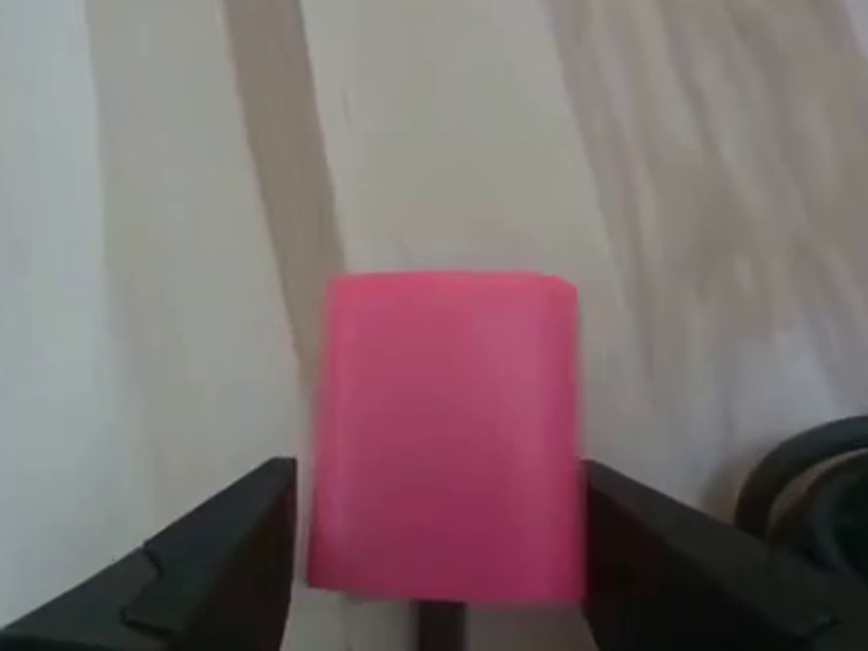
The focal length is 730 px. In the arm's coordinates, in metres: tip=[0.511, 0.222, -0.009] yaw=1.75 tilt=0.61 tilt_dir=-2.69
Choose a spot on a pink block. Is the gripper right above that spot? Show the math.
Pink block: at (446, 437)
Spot straight below the gripper: (436, 485)
Error right in the image: about 0.003 m
Error up in the image: about 0.005 m
Image right, in the arm's axes = (cos(yaw), sin(yaw)) = (cos(1.75), sin(1.75)) = (-0.178, 0.984)
Image up, in the arm's axes = (-sin(yaw), cos(yaw)) = (-0.984, -0.178)
Move = error right * image right + error up * image up = 0.003 * (-0.178, 0.984) + 0.005 * (-0.984, -0.178) = (-0.005, 0.002) m
Target = tip + move = (0.511, 0.222) + (-0.005, 0.002) = (0.506, 0.224) m
Distance to move = sqrt((-0.005)^2 + 0.002^2) = 0.005 m
Lined up (within 0.02 m)? 0.005 < 0.02, so yes
